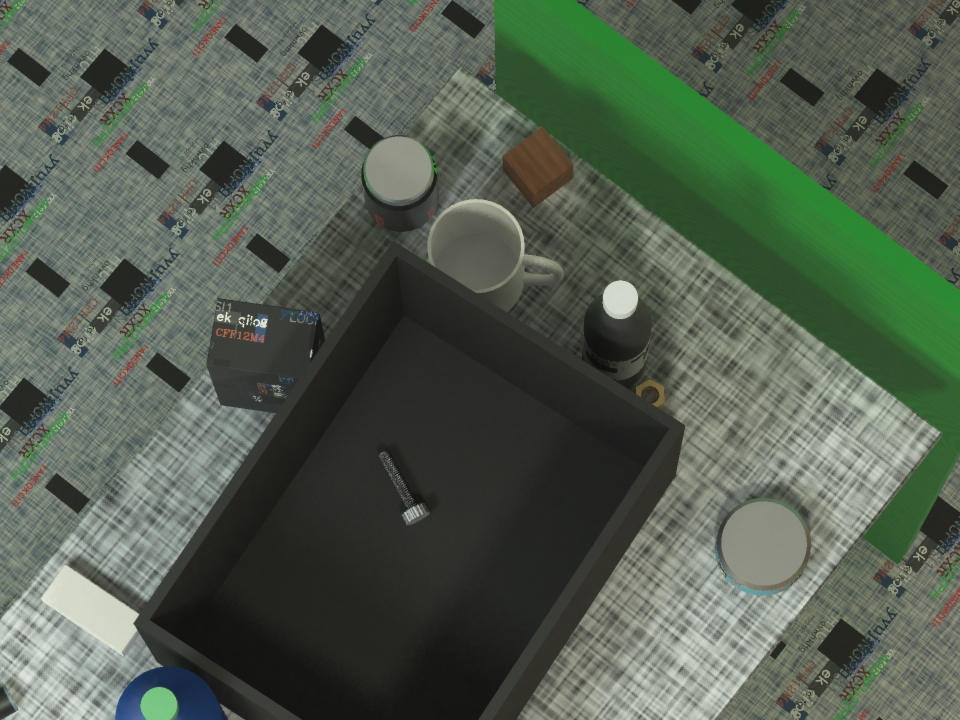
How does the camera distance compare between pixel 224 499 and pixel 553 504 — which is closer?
pixel 224 499

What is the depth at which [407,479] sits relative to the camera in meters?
3.528

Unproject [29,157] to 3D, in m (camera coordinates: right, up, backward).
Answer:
(-0.533, 0.239, -4.577)

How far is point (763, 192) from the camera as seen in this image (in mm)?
3530

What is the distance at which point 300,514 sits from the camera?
138.63 inches

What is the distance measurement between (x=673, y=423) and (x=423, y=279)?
0.255 metres

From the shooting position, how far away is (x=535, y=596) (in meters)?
3.502

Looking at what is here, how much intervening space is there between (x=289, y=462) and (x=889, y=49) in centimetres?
139.1

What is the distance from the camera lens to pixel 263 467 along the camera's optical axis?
3.356 meters

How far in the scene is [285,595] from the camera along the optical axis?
3.505 meters

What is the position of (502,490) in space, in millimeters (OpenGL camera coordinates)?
(20, -119, -3524)

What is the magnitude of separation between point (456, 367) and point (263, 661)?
1.058ft

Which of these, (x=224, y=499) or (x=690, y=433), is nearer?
(x=224, y=499)

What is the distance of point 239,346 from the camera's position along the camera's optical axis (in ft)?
11.124

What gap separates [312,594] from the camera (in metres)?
3.504

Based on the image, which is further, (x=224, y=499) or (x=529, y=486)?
(x=529, y=486)

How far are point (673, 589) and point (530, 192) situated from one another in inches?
15.20
